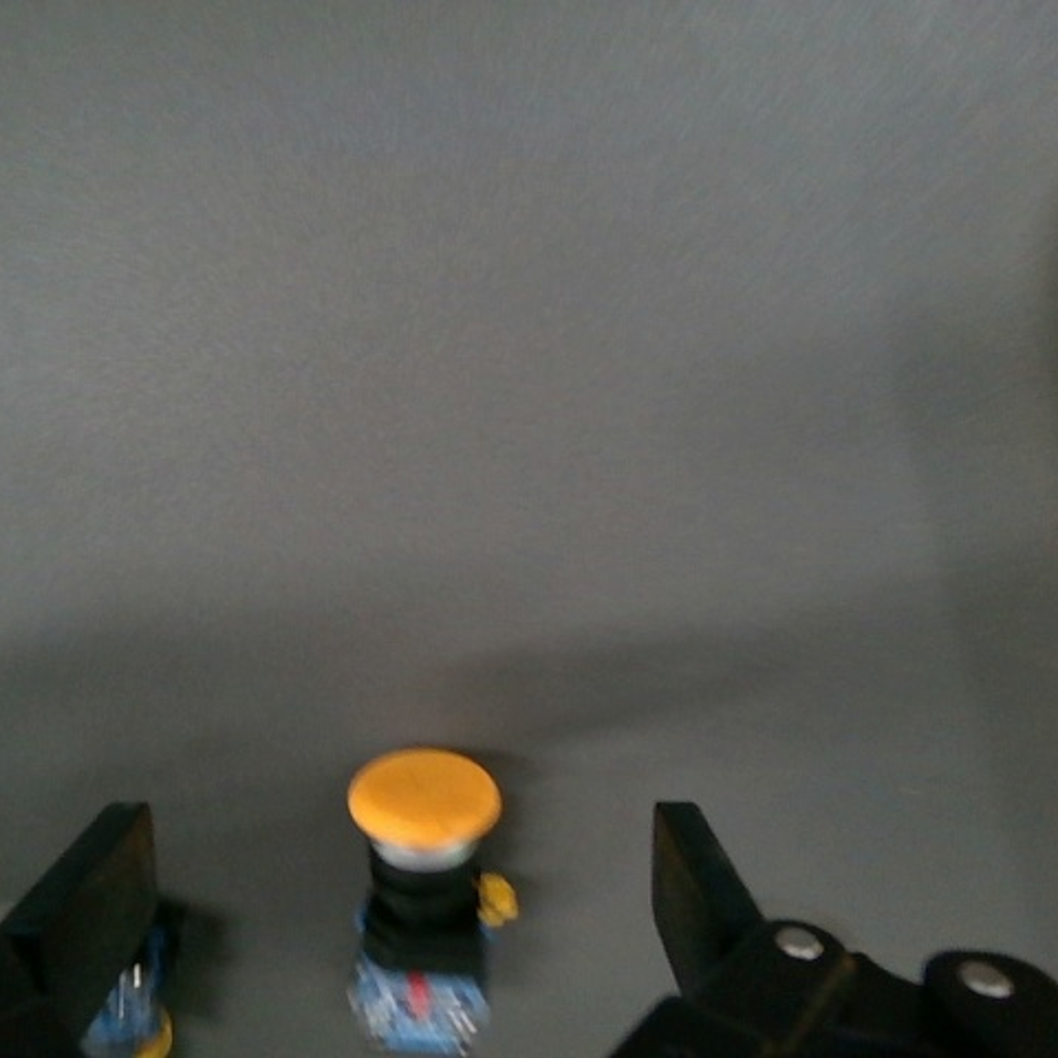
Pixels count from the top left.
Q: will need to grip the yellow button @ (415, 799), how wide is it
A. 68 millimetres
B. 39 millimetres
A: B
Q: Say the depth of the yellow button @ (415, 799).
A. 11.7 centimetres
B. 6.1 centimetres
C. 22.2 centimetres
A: C
